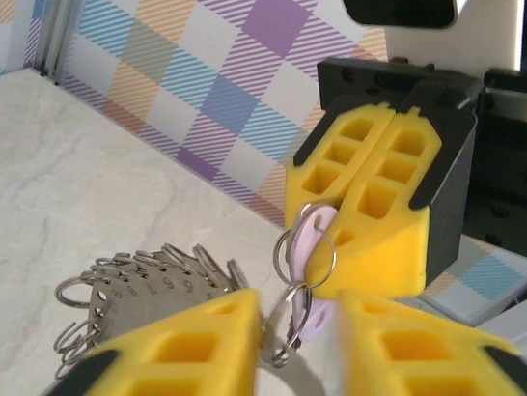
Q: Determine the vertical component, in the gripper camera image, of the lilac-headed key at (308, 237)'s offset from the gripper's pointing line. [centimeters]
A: You need 0.9 cm up.
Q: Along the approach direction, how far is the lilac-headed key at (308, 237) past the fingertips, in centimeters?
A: About 1.7 cm, forward only.
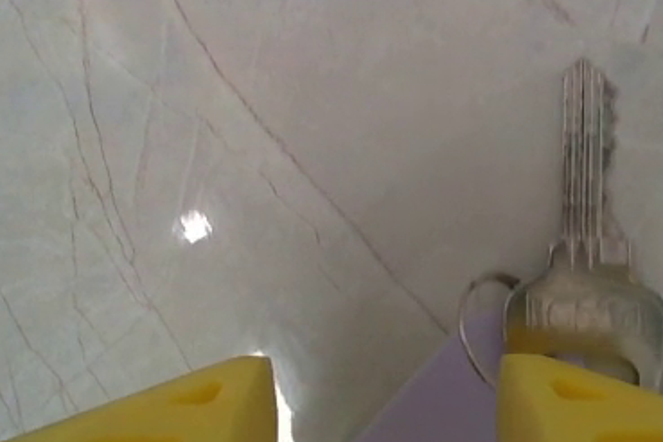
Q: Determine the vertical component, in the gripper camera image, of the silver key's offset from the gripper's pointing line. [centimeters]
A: You need 1.3 cm up.
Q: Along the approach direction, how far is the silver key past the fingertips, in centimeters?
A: About 2.3 cm, forward only.
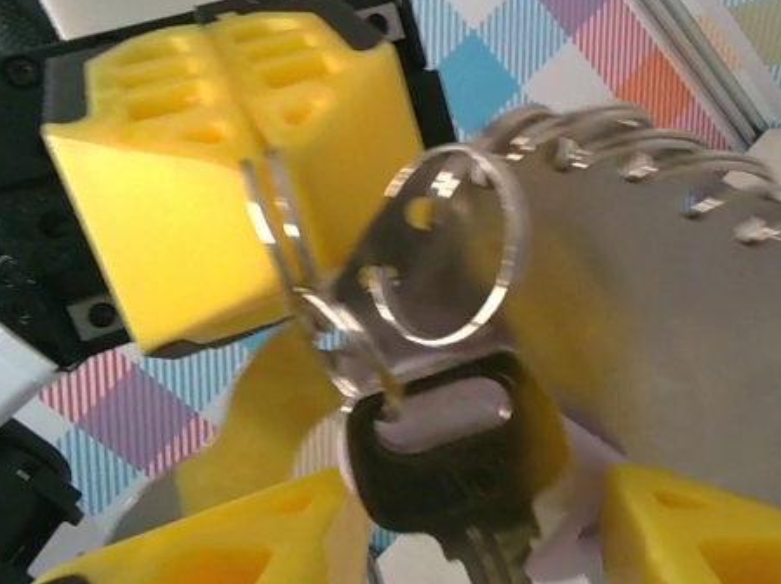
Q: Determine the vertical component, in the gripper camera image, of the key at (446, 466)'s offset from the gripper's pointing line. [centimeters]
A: You need 1.3 cm up.
